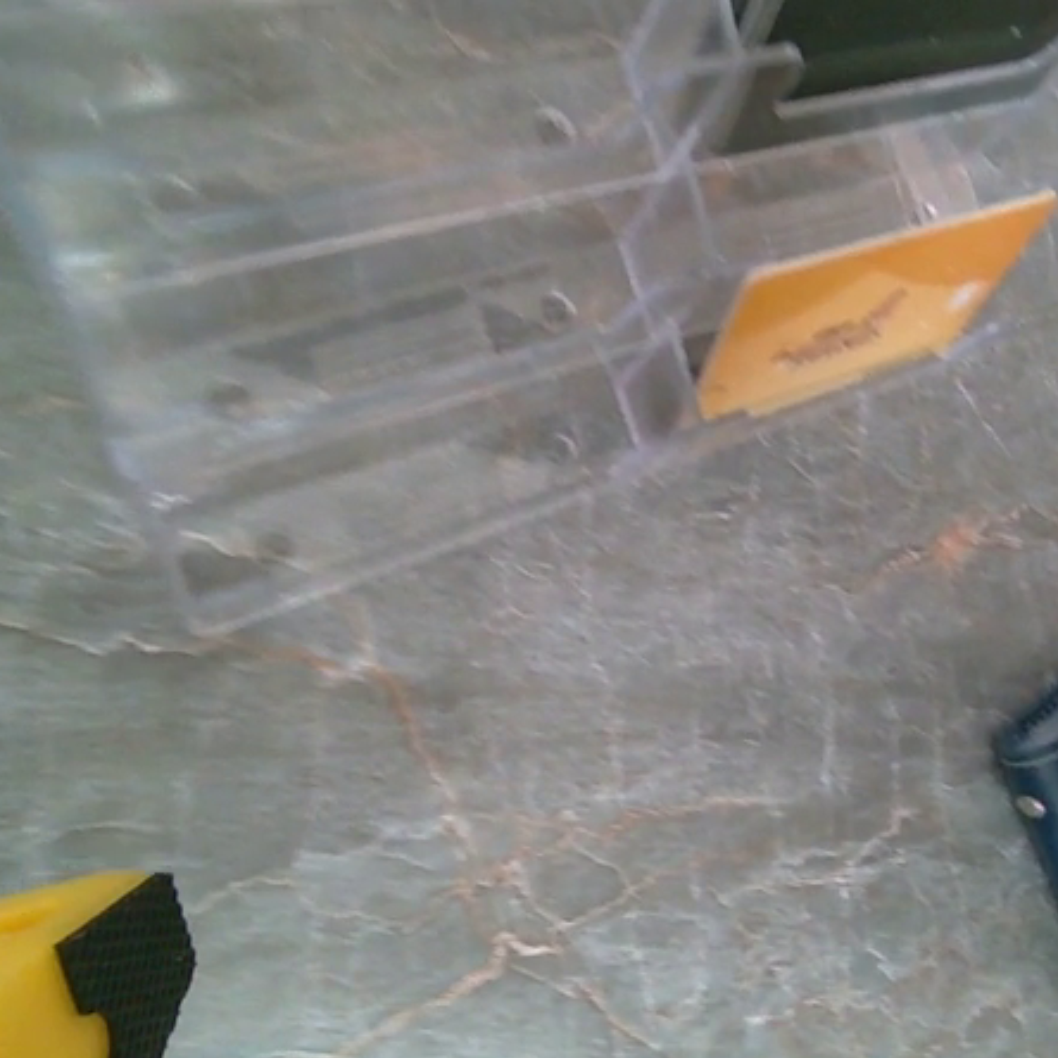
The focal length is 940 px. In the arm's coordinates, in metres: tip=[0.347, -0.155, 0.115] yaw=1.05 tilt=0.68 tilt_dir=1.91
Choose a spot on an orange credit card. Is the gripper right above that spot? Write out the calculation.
Orange credit card: at (878, 312)
Going straight down, the gripper lands at: (400, 772)
Gap right in the image ≈ 0.096 m
Gap up in the image ≈ 0.096 m
Image right, in the arm's axes = (cos(yaw), sin(yaw)) = (cos(1.05), sin(1.05)) = (0.498, 0.867)
Image up, in the arm's axes = (-sin(yaw), cos(yaw)) = (-0.867, 0.498)
Move = gap right × image right + gap up × image up = 0.096 × (0.498, 0.867) + 0.096 × (-0.867, 0.498) = (-0.035, 0.131) m
Goal = tip + move = (0.347, -0.155) + (-0.035, 0.131) = (0.312, -0.024) m
Length of the move = √((-0.035)² + 0.131²) = 0.136 m
Lined up (within 0.02 m)? 0.136 ≥ 0.02, so no
